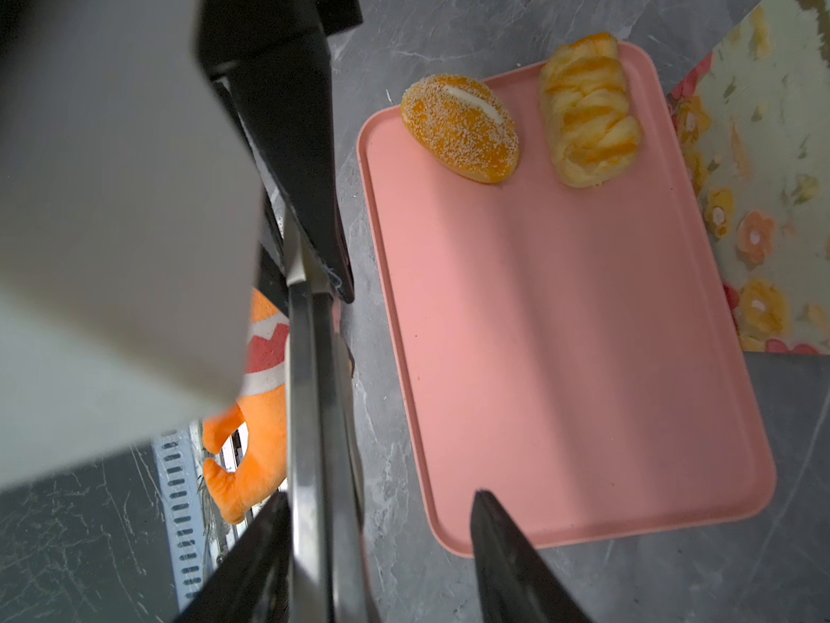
The sideways correction needed to align the end effector with the fake bread located at (460, 128) is 2.7 inches to the right.
The gripper's vertical error to the fake bread located at (460, 128), expressed in its own frame, is 3.1 inches up.
